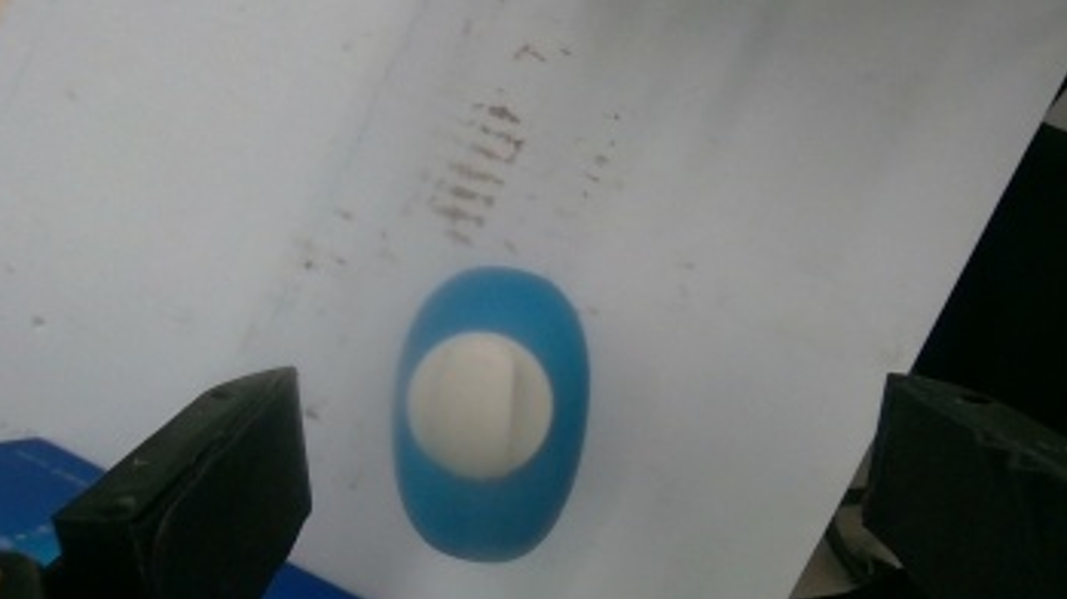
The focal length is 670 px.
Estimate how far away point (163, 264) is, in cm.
34.6
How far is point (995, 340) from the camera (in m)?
0.436
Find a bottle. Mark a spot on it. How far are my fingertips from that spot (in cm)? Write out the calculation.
Where the fingertips would meet: pixel (573, 399), depth ≈ 11.4 cm
Bottle: pixel (487, 411), depth ≈ 14.1 cm
Forward = object depth - fingertip depth = 14.1 - 11.4 = 2.7 cm
Right of the fingertips ≈ -1.6 cm
Down from the fingertips ≈ 0.4 cm
Straight-line distance = √(forward² + right² + down²) = √(2.7² + (-1.6)² + 0.4²) = 3.2 cm
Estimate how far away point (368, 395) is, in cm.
34.1
